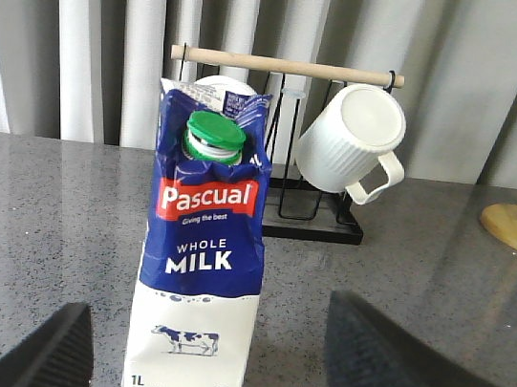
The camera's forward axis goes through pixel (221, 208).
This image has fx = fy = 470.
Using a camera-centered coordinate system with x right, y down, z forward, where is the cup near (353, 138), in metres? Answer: (0.121, -0.065, 0.433)
